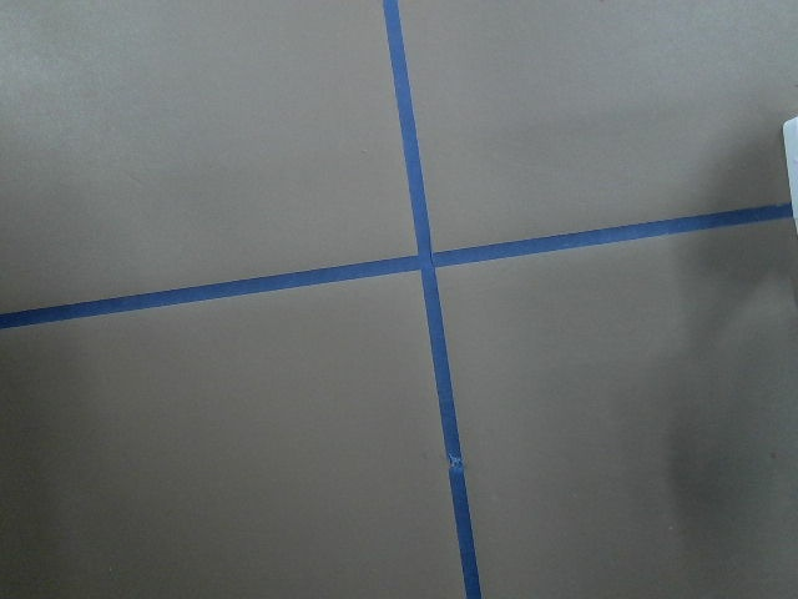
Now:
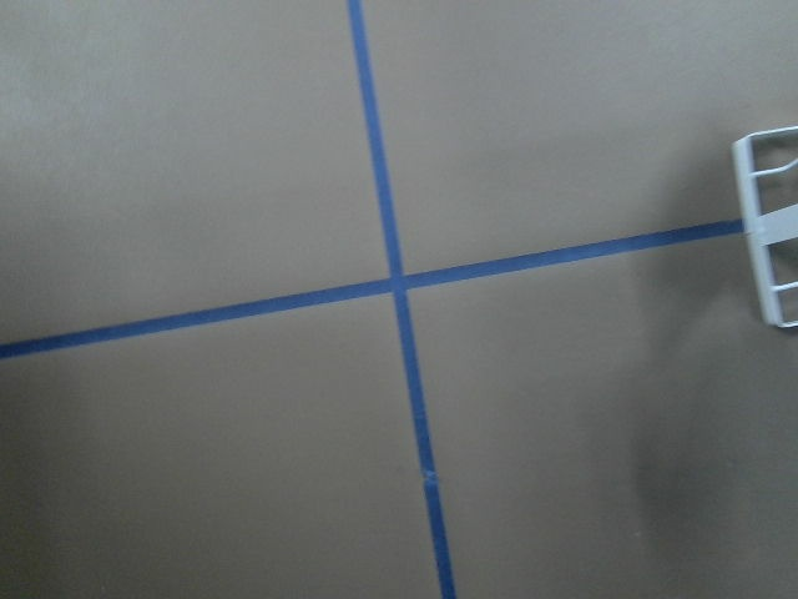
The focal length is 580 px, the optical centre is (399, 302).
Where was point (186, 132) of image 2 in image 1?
[206, 95]
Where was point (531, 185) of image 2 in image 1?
[570, 161]
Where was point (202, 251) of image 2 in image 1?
[221, 221]
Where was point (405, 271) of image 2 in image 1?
[434, 248]
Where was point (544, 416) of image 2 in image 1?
[576, 403]
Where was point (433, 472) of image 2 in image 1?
[459, 458]
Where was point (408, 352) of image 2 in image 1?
[435, 333]
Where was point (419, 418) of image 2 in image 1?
[445, 402]
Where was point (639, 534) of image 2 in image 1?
[671, 529]
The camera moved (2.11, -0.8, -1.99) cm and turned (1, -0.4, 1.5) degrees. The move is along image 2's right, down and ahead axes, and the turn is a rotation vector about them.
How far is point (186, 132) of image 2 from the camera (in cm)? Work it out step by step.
Same point in image 1: (206, 95)
Lens distortion: small
With the camera's turn undone = (206, 95) rotated by (-1, 0.4, -1.5) degrees = (206, 112)
Shift in x = 206 - 186 = 20 px
Pixels from centre = 206 - 399 = -193 px
Depth = (focal length × move right - pixels from centre × move ahead) / shift = (580 × 2.11 - (-193) × (-1.99)) / 20 = (1223.8 - 384.07) / 20 = 839.73 / 20 = 42.0 cm
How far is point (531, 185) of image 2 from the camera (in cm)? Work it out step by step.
Same point in image 1: (570, 161)
Lens distortion: small
With the camera's turn undone = (570, 161) rotated by (-1, 0.4, -1.5) degrees = (570, 167)
Shift in x = 570 - 531 = 39 px
Pixels from centre = 570 - 399 = 171 px
Depth = (focal length × move right - pixels from centre × move ahead) / shift = (580 × 2.11 - 171 × (-1.99)) / 39 = (1223.8 - (-340.29)) / 39 = 1564.09 / 39 = 40.1 cm
